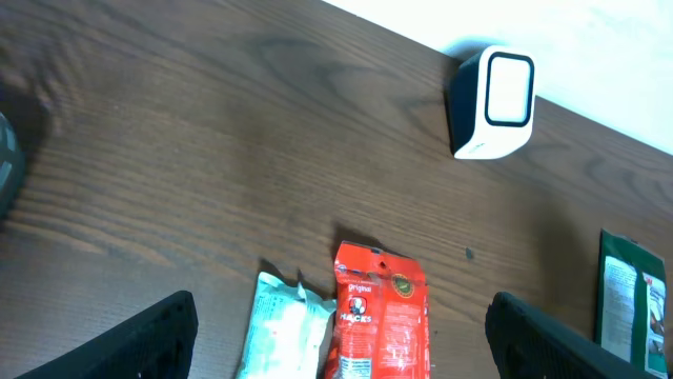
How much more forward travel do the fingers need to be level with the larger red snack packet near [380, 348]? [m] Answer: 0.160 m
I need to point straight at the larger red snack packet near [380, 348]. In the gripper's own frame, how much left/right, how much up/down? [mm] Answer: right: 41 mm and down: 214 mm
